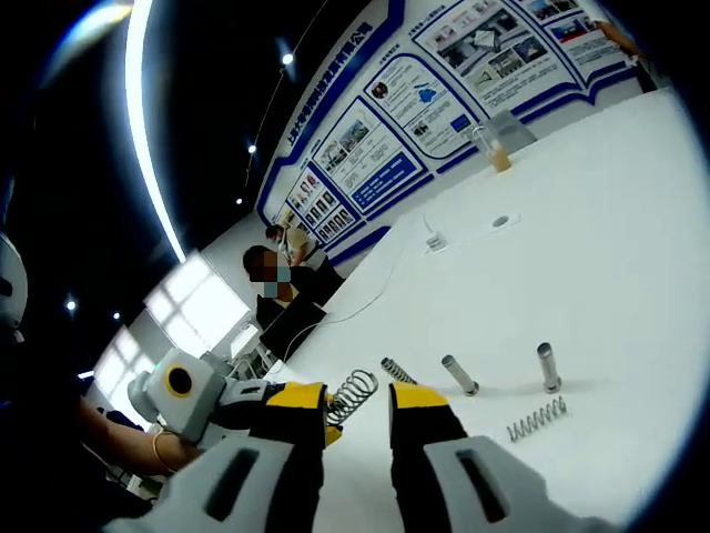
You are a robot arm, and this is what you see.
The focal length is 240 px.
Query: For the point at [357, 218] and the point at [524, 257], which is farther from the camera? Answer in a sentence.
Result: The point at [357, 218] sits farther back.
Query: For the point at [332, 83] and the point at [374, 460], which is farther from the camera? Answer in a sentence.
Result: The point at [332, 83] sits farther back.
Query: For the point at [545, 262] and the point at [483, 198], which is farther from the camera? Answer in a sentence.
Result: The point at [483, 198] sits farther back.
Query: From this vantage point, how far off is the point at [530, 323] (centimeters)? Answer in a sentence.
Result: The camera is 20 centimeters from the point at [530, 323].
